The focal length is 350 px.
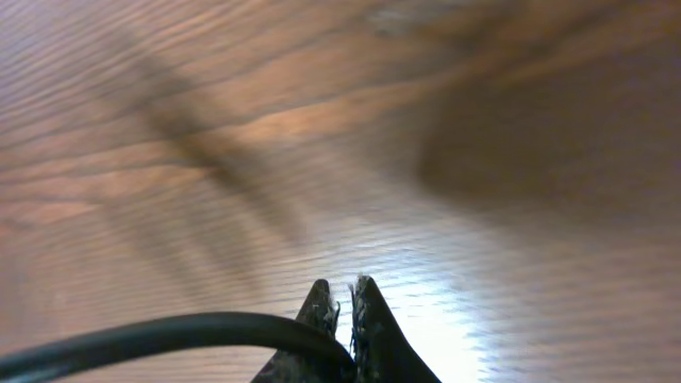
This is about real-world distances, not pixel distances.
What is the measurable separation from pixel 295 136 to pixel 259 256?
0.221 feet

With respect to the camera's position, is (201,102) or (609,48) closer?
(609,48)

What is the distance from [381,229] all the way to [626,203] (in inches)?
3.78

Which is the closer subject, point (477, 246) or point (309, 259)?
point (477, 246)

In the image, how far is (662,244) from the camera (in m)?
0.127

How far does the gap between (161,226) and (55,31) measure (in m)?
0.155

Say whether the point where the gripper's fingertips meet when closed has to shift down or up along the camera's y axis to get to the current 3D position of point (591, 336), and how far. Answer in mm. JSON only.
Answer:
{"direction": "down", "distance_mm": 24}

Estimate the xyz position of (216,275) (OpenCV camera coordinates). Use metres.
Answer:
(-0.069, 0.048, 0.196)

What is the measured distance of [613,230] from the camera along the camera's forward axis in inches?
5.20

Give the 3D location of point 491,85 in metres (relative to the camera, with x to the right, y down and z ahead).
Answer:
(0.065, -0.044, 0.144)

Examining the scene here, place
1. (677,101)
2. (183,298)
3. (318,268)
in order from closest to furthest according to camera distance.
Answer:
1. (677,101)
2. (318,268)
3. (183,298)

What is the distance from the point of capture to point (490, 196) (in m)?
0.146

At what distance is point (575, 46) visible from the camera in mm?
133

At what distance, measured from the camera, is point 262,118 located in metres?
0.181

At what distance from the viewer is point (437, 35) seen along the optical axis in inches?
5.92

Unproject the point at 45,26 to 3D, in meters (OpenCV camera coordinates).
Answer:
(-0.200, -0.112, 0.234)

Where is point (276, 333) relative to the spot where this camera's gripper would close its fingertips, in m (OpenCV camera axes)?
(-0.011, -0.008, -0.031)

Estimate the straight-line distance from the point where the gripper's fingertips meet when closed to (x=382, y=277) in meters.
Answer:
0.073

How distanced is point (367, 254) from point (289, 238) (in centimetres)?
4.2

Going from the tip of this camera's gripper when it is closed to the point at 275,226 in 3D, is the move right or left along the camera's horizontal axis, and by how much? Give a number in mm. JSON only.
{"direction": "left", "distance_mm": 33}

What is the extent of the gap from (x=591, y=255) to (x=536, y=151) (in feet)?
0.151

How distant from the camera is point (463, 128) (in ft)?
0.487

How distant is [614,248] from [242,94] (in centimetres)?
18.3

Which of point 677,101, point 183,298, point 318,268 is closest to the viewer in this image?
point 677,101

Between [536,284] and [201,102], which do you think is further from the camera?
[201,102]

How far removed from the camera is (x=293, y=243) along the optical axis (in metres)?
0.179

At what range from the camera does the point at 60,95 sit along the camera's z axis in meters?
0.232
